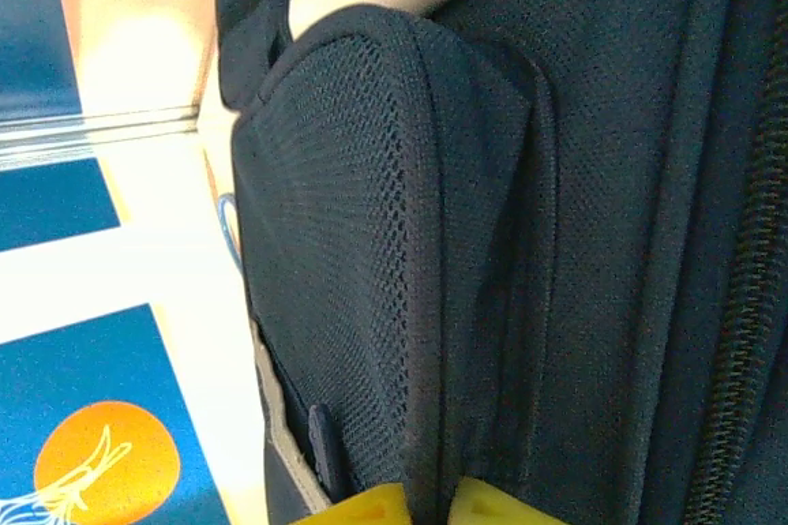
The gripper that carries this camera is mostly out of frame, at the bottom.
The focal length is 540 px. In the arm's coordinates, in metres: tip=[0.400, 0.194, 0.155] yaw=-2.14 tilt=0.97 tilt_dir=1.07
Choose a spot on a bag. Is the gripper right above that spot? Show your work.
Bag: at (576, 236)
Going straight down, the gripper lands at: (540, 449)
Error right in the picture ≈ -0.009 m, after correcting for the viewing angle (in raw pixels, the point is right of the landing spot)
Error up in the picture ≈ 0.040 m
Picture right, in the arm's axes = (cos(yaw), sin(yaw)) = (cos(-2.14), sin(-2.14)) = (-0.539, -0.842)
Picture up, in the arm's axes = (-sin(yaw), cos(yaw)) = (0.842, -0.539)
Move = error right · picture right + error up · picture up = -0.009 · (-0.539, -0.842) + 0.040 · (0.842, -0.539) = (0.039, -0.014) m
New position = tip + move = (0.400, 0.194) + (0.039, -0.014) = (0.439, 0.180) m
Length of the move = √(0.039² + (-0.014)²) = 0.041 m
Lined up (within 0.02 m)? 0.041 ≥ 0.02, so no
